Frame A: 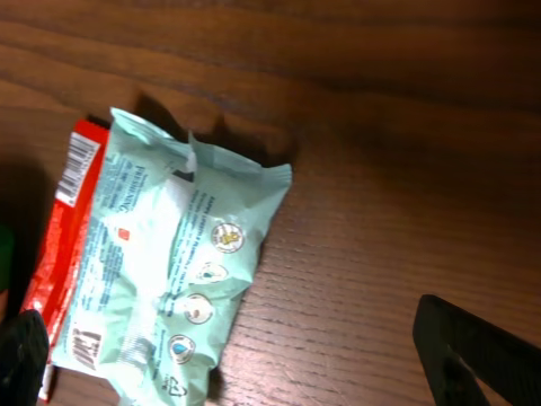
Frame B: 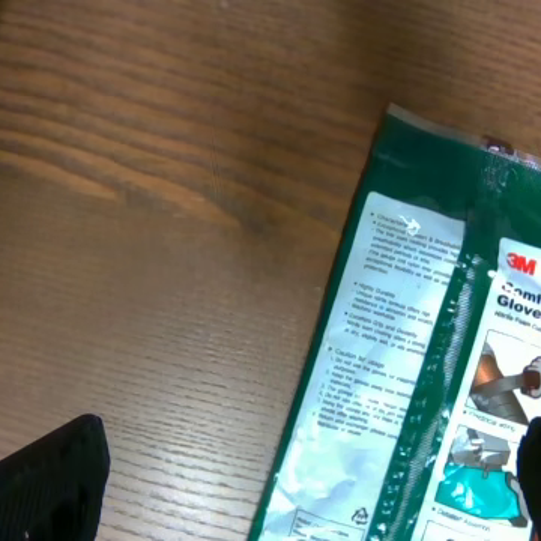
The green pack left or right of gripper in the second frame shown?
Right.

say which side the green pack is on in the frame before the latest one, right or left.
Left.

